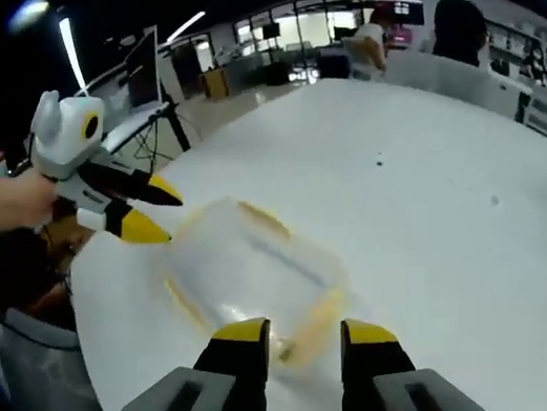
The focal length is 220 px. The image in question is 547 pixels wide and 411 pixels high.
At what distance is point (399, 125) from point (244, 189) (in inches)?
14.69

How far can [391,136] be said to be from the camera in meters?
0.40

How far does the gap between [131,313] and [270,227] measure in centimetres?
24.2

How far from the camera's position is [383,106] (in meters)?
0.53

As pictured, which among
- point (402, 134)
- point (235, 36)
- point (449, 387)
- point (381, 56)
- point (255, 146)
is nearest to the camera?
point (449, 387)

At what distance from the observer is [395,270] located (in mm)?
202

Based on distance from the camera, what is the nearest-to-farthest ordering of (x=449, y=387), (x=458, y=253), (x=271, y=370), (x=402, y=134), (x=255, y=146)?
1. (x=449, y=387)
2. (x=271, y=370)
3. (x=458, y=253)
4. (x=402, y=134)
5. (x=255, y=146)

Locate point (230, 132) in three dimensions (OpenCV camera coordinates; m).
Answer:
(-0.125, -0.206, 0.604)

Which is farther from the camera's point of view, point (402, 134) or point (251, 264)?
point (402, 134)

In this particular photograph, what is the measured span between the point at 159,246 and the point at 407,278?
35.6cm

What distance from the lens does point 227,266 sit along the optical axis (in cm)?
26.6

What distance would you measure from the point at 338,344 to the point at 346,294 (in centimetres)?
5.2

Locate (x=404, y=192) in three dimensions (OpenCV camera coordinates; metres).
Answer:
(0.186, -0.021, 0.278)

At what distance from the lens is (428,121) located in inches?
16.80

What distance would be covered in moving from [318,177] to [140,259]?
329mm

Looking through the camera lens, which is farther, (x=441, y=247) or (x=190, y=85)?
(x=190, y=85)

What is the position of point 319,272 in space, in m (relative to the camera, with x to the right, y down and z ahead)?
(0.049, 0.072, 0.227)

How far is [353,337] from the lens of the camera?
0.08 m

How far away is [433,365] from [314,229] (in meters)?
0.21

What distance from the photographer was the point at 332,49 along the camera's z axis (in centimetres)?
350.4

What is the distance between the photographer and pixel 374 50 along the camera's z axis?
1.46 meters

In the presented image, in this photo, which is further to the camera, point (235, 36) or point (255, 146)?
point (235, 36)

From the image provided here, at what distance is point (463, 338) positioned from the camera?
122 mm
